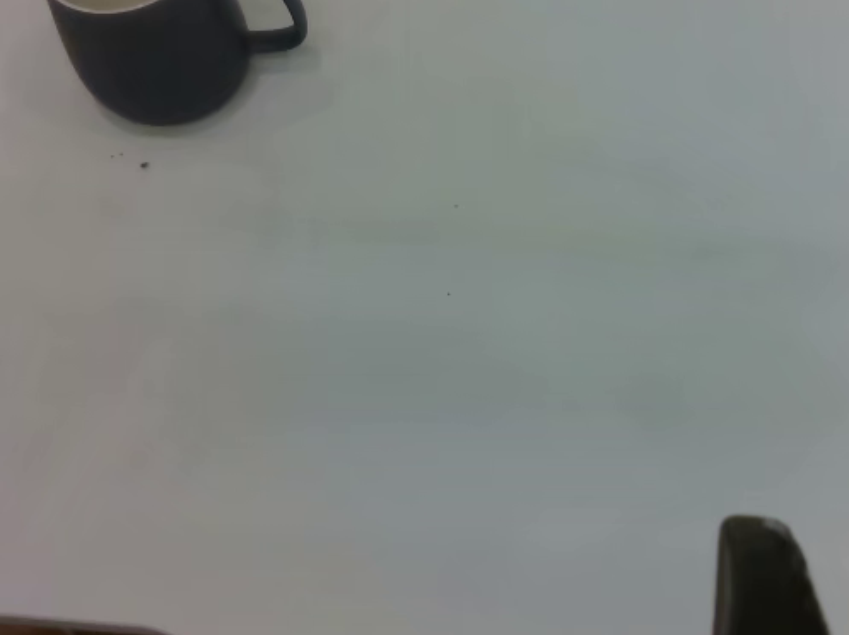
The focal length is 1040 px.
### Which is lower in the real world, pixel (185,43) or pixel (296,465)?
Pixel (296,465).

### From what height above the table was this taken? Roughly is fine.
46 cm.

